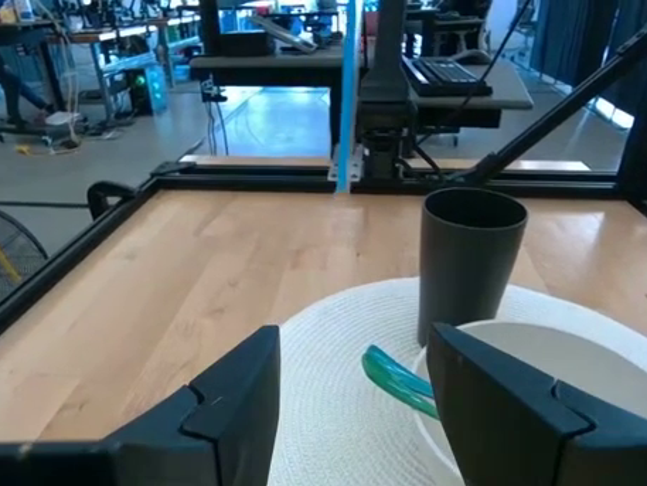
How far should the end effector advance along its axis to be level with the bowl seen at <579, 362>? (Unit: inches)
About 6.6 in.
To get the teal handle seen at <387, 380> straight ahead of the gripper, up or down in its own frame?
The gripper should go down.
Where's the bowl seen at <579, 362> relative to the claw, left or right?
Confirmed: right.
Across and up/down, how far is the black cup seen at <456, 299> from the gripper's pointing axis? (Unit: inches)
It's 4.0 in to the right and 3.6 in down in the gripper's frame.
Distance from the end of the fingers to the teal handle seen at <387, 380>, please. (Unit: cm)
It's 15.1 cm.
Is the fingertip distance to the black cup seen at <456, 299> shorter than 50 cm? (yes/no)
Yes.
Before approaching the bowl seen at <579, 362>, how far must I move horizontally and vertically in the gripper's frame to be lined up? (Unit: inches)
The alignment correction needed for the bowl seen at <579, 362> in the gripper's own frame is 6.8 in to the right and 4.5 in down.
